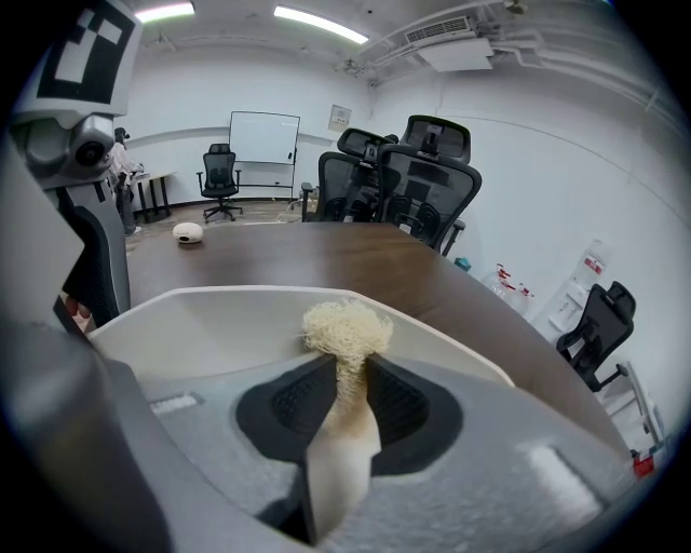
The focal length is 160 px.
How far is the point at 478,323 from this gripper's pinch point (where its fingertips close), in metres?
0.29

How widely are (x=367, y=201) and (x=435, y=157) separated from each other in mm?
610

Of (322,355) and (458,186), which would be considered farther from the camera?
(458,186)

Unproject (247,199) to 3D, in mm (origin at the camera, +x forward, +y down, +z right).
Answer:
(2704, -1403, -1917)

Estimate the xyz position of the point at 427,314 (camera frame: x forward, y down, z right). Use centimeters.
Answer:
(24.9, 7.0, 13.0)

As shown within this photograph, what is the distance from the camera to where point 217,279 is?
0.22 metres

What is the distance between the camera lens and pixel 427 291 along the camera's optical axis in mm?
304

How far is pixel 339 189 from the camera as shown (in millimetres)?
1010

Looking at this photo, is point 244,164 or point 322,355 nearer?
point 322,355

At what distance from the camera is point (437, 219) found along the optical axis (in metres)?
0.80

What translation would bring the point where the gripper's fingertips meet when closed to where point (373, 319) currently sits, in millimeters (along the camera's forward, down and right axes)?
(10, -19, 25)

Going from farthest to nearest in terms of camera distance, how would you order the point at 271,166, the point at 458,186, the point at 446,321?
the point at 271,166 → the point at 458,186 → the point at 446,321

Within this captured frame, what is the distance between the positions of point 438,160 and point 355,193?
0.59 meters

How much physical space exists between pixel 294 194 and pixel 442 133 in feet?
10.76

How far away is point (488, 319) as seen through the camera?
264 mm

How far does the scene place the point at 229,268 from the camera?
24.5 cm

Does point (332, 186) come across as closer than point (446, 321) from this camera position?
No

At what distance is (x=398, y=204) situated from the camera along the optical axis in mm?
880

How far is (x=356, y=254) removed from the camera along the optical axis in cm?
37.1

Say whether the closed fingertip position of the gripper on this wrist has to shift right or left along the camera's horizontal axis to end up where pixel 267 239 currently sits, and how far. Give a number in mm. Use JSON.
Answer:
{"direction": "left", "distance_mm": 178}

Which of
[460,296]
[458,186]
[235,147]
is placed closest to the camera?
[460,296]

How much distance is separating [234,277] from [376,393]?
0.25 m

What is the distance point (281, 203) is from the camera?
9.874 ft

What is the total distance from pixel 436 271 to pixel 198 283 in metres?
0.49

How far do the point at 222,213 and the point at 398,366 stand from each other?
311.9 centimetres

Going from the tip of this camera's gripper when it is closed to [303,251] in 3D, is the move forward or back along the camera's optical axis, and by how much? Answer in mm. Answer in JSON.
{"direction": "forward", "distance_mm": 231}

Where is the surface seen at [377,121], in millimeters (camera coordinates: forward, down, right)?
(2839, -3347, 654)
